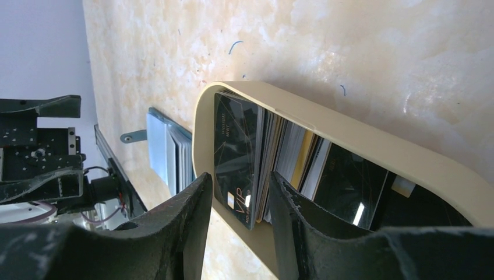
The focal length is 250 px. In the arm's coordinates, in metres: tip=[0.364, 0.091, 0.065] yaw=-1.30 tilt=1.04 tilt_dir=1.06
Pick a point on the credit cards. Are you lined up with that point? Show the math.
Credit cards: pixel (236, 151)
Going straight down, the gripper lands at: (253, 172)
Gap right in the image ≈ -0.018 m
Gap up in the image ≈ 0.009 m
Image right, in the arm's axes = (cos(yaw), sin(yaw)) = (cos(-1.30), sin(-1.30)) = (0.267, -0.964)
Image up, in the arm's axes = (-sin(yaw), cos(yaw)) = (0.964, 0.267)
Move = gap right × image right + gap up × image up = -0.018 × (0.267, -0.964) + 0.009 × (0.964, 0.267) = (0.004, 0.020) m
New position = tip + move = (0.364, 0.091) + (0.004, 0.020) = (0.368, 0.111) m
Length of the move = √(0.004² + 0.020²) = 0.02040 m
Lined up (within 0.02 m)? 0.02040 ≥ 0.02, so no
